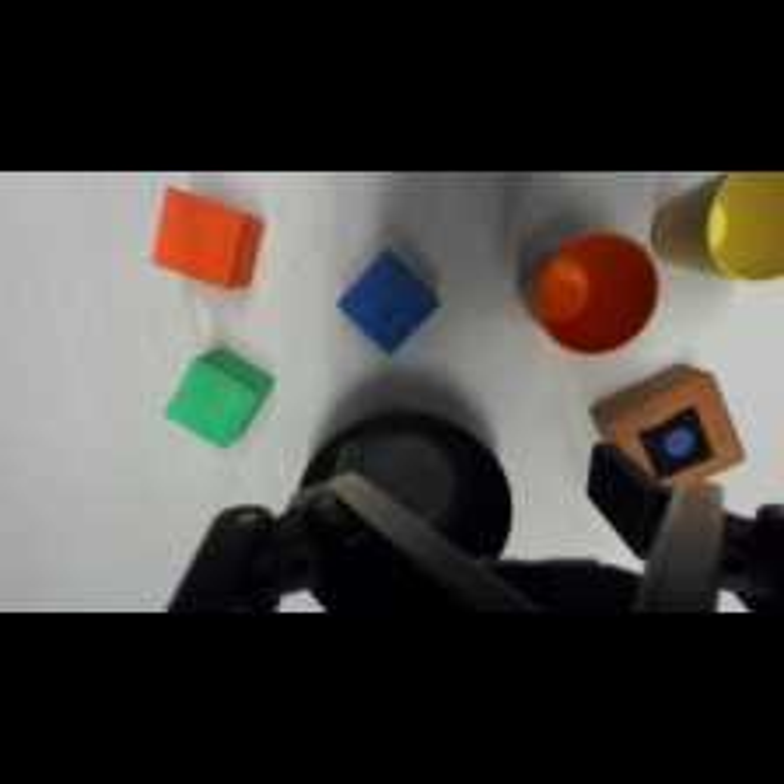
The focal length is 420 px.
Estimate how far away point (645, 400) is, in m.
0.334
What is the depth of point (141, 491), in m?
0.404
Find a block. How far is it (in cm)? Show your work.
Pixel: (222, 393)
Edge pixels: (199, 432), (240, 363)
Apparent size = √((240 - 199)² + (432 - 363)²) = 80 px
True size ≈ 6.4 cm
Depth = focal length × true size / apparent size = 420 × 6.4 / 80 = 33.6 cm
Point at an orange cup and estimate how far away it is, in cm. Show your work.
Pixel: (600, 292)
Edge pixels: (547, 329), (652, 259)
Apparent size = √((652 - 547)² + (329 - 259)²) = 126 px
True size ≈ 9.1 cm
Depth = focal length × true size / apparent size = 420 × 9.1 / 126 = 30.3 cm
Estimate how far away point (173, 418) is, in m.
0.335
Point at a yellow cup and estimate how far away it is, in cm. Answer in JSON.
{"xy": [729, 225], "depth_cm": 32.3}
